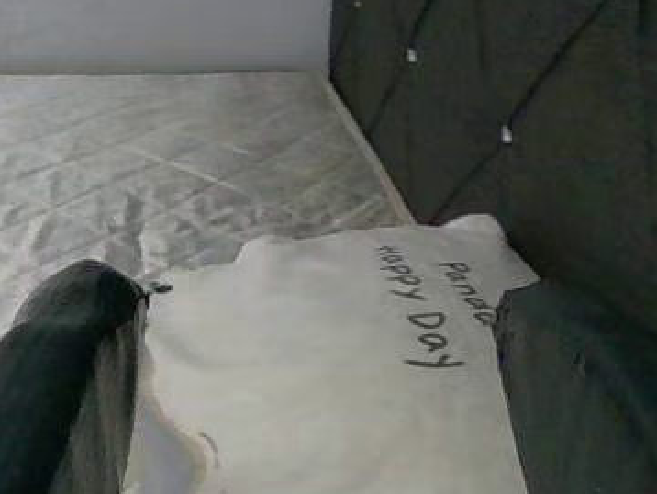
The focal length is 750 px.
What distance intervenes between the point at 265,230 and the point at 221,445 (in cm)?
46.8

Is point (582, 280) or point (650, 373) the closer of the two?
point (650, 373)

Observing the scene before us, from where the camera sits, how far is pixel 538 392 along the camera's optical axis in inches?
3.69

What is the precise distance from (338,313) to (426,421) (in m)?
0.112

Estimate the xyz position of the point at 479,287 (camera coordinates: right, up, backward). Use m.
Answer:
(0.099, -0.027, -0.504)

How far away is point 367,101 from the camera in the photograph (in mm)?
1064

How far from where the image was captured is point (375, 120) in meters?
1.037

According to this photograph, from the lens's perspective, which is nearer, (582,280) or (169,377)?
(169,377)

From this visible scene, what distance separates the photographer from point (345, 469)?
1.191 ft

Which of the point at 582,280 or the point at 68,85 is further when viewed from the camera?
the point at 68,85

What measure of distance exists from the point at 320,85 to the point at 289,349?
2.838ft

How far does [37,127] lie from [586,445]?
1.076 meters

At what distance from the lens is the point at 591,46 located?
1.759 feet

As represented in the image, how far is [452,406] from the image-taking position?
390 millimetres

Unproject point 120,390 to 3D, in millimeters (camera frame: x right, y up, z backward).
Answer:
(-25, -17, -86)

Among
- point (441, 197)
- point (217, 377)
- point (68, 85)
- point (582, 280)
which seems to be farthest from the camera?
point (68, 85)

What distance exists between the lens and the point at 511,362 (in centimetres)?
10.5

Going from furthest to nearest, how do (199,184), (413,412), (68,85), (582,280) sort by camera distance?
(68,85), (199,184), (582,280), (413,412)

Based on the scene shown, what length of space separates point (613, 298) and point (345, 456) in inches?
9.78

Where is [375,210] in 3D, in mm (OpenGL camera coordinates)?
(54, 44, -913)

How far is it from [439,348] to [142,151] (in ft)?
2.226

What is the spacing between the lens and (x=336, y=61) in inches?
48.65

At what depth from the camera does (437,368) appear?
417mm
